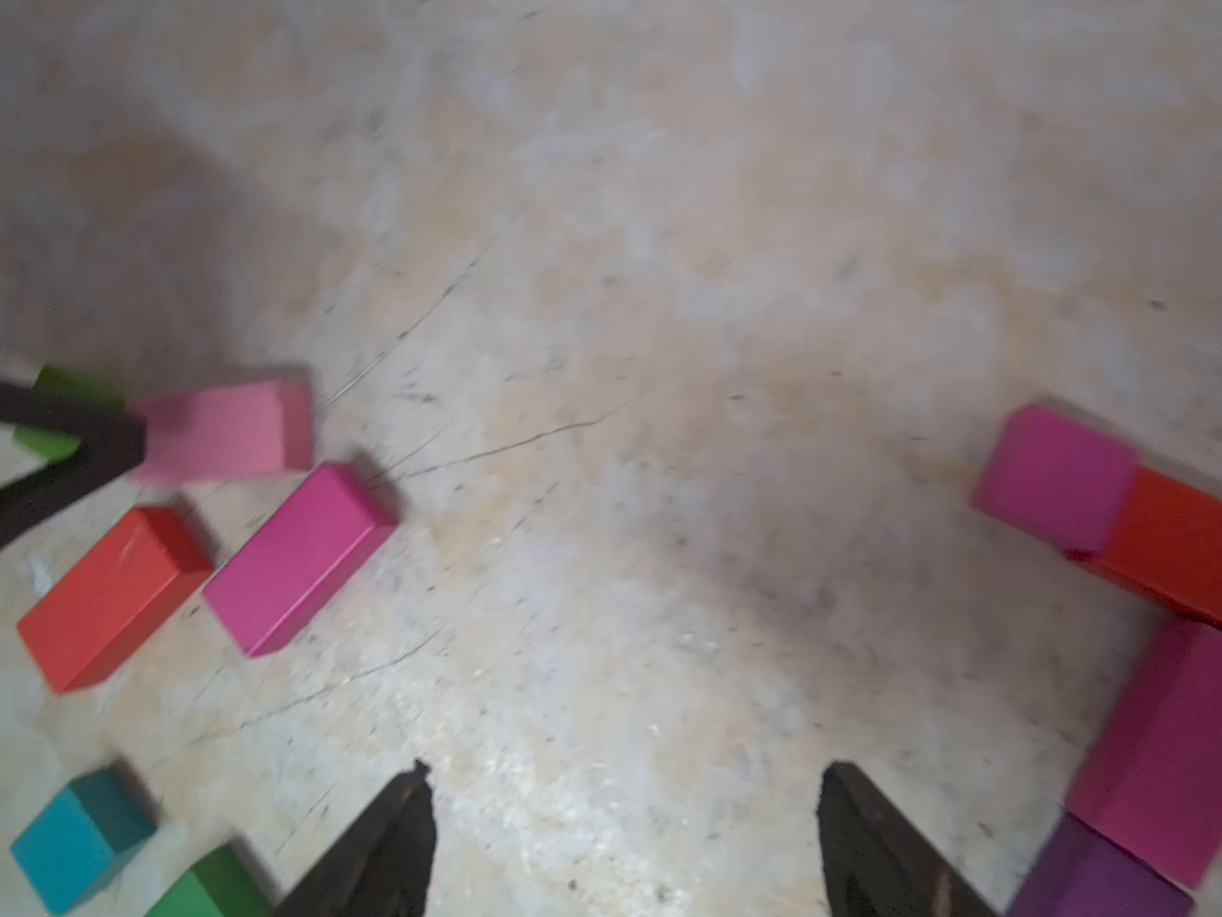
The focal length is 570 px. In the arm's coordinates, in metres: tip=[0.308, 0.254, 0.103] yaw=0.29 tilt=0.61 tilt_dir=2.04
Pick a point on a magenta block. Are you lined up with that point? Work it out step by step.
Magenta block: pixel (327, 529)
Where the gripper would land if lowered straight down: (652, 700)
Error right in the picture ≈ -0.107 m
Error up in the picture ≈ 0.051 m
Picture right, in the arm's axes = (cos(yaw), sin(yaw)) = (cos(0.29), sin(0.29)) = (0.958, 0.286)
Picture up, in the arm's axes = (-sin(yaw), cos(yaw)) = (-0.286, 0.958)
Move = error right × picture right + error up × picture up = -0.107 × (0.958, 0.286) + 0.051 × (-0.286, 0.958) = (-0.117, 0.018) m
New position = tip + move = (0.308, 0.254) + (-0.117, 0.018) = (0.191, 0.272) m
Distance to move = √((-0.117)² + 0.018²) = 0.118 m
Lined up (within 0.02 m)? 0.118 ≥ 0.02, so no
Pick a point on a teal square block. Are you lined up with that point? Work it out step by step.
Teal square block: pixel (83, 836)
Where the gripper would land if lowered straight down: (652, 700)
Error right in the picture ≈ -0.191 m
Error up in the picture ≈ -0.045 m
Picture right, in the arm's axes = (cos(yaw), sin(yaw)) = (cos(0.29), sin(0.29)) = (0.958, 0.286)
Picture up, in the arm's axes = (-sin(yaw), cos(yaw)) = (-0.286, 0.958)
Move = error right × picture right + error up × picture up = -0.191 × (0.958, 0.286) + (-0.045) × (-0.286, 0.958) = (-0.170, -0.098) m
New position = tip + move = (0.308, 0.254) + (-0.170, -0.098) = (0.138, 0.156) m
Distance to move = √((-0.170)² + (-0.098)²) = 0.196 m
Lined up (within 0.02 m)? 0.196 ≥ 0.02, so no
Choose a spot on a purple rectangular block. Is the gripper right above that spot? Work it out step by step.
Purple rectangular block: pixel (1098, 911)
Where the gripper would land if lowered straight down: (652, 700)
Error right in the picture ≈ 0.120 m
Error up in the picture ≈ -0.044 m
Picture right, in the arm's axes = (cos(yaw), sin(yaw)) = (cos(0.29), sin(0.29)) = (0.958, 0.286)
Picture up, in the arm's axes = (-sin(yaw), cos(yaw)) = (-0.286, 0.958)
Move = error right × picture right + error up × picture up = 0.120 × (0.958, 0.286) + (-0.044) × (-0.286, 0.958) = (0.128, -0.008) m
New position = tip + move = (0.308, 0.254) + (0.128, -0.008) = (0.436, 0.246) m
Distance to move = √(0.128² + (-0.008)²) = 0.128 m
Lined up (within 0.02 m)? 0.128 ≥ 0.02, so no
